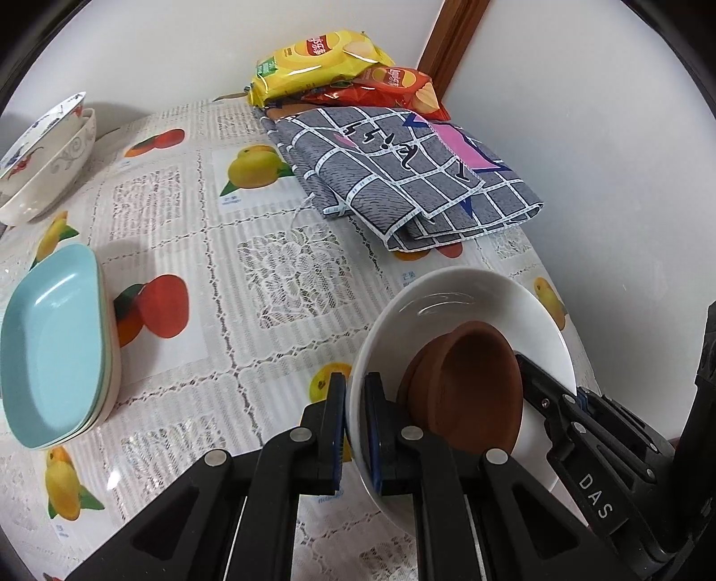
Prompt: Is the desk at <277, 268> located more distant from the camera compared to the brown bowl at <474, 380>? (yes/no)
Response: Yes

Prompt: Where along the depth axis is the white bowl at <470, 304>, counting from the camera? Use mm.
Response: 128 mm

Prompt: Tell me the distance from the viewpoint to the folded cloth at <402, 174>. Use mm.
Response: 232 mm

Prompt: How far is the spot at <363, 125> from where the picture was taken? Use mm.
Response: 237 mm

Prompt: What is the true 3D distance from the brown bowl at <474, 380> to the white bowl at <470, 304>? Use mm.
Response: 38 mm

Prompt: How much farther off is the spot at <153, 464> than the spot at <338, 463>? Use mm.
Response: 49 mm

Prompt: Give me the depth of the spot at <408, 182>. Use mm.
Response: 229 mm

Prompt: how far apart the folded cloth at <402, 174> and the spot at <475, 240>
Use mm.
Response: 101 mm

